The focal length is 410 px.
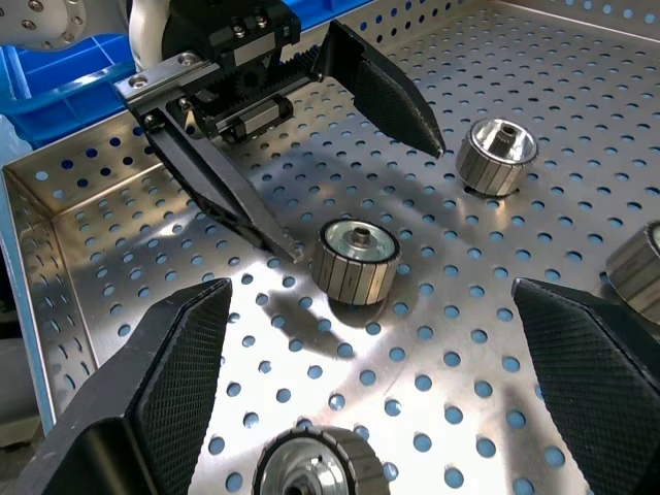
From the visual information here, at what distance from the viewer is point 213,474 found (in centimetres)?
14.4

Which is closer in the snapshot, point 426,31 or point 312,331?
point 312,331

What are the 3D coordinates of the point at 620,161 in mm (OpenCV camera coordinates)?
(165, -49, 221)

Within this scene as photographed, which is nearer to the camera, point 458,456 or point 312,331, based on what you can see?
point 458,456

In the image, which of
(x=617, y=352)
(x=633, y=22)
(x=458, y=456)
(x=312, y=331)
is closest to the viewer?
(x=617, y=352)

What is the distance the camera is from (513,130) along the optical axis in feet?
0.675

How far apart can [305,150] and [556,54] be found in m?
0.204

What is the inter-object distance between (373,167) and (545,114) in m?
0.118

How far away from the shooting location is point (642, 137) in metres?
0.231

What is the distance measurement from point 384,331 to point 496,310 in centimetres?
4.9

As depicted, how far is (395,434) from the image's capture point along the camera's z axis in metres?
0.147

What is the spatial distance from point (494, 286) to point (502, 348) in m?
0.030

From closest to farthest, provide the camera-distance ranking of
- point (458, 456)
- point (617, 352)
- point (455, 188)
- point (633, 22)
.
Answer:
1. point (617, 352)
2. point (458, 456)
3. point (455, 188)
4. point (633, 22)

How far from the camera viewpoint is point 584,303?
0.261ft

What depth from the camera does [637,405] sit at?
0.206 ft

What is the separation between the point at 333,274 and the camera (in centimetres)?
15.8

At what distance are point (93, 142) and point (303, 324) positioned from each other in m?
0.165

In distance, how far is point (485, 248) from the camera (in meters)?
0.195

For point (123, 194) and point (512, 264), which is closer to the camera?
point (512, 264)

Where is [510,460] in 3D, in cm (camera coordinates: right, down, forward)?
(6.4, 7.2, 13.6)

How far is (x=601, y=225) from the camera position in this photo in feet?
0.642

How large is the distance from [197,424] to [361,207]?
0.514 feet

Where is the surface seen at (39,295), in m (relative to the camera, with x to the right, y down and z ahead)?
(-0.121, 0.020, 0.172)
